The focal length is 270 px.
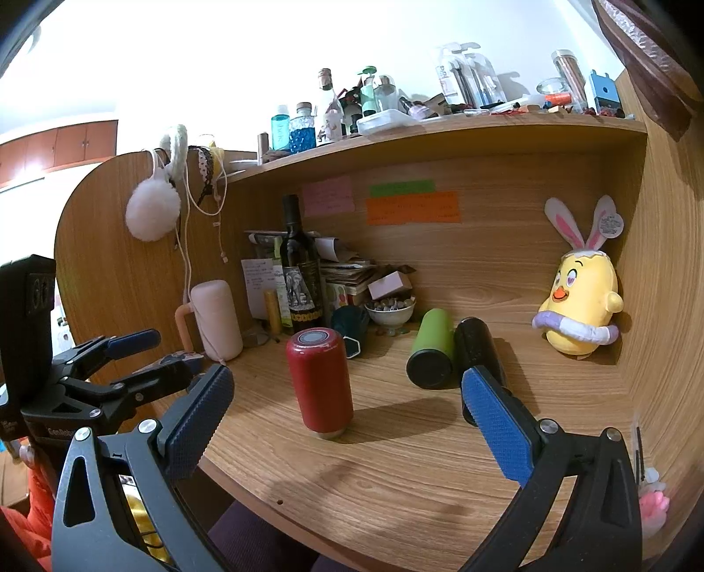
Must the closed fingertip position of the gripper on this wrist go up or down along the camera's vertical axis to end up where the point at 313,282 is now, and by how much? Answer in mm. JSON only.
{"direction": "up", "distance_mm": 56}

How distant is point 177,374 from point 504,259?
0.553 metres

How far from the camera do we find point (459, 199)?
0.489 metres

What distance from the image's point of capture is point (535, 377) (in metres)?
0.321

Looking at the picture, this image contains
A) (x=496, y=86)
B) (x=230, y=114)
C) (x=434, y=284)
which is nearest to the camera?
(x=496, y=86)

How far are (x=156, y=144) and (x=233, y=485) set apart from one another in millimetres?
606

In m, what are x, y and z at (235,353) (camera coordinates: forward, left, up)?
(0.499, 0.220, -0.122)

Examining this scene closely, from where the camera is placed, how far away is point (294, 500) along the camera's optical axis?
20.3 centimetres

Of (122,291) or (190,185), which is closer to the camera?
(122,291)

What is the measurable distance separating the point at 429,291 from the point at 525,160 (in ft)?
1.153

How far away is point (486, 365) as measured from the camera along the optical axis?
287 mm

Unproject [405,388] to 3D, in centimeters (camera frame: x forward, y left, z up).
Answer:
(36.9, -8.6, -13.8)

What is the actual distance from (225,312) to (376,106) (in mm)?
476

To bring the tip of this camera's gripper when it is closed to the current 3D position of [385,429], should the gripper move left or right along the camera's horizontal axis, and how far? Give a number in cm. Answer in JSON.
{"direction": "right", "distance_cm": 4.6}

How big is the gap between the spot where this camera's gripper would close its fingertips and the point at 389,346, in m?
0.381

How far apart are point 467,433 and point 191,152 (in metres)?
0.684

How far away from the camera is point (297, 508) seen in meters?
0.193

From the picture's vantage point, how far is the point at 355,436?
289 millimetres

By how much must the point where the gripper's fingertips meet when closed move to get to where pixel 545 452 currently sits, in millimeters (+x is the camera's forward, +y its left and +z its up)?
(-78, -55, -9)

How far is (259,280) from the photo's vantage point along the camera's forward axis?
0.605 m

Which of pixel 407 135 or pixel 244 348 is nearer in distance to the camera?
pixel 407 135

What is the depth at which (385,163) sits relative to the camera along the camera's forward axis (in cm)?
49.3

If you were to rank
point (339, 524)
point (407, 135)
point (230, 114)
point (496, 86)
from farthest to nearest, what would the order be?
point (230, 114)
point (496, 86)
point (407, 135)
point (339, 524)

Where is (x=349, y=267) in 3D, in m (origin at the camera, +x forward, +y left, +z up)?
(0.548, -0.006, 0.050)

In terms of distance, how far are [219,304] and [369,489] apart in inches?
15.70

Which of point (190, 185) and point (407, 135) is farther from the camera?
point (190, 185)

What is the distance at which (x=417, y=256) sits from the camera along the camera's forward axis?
574 millimetres
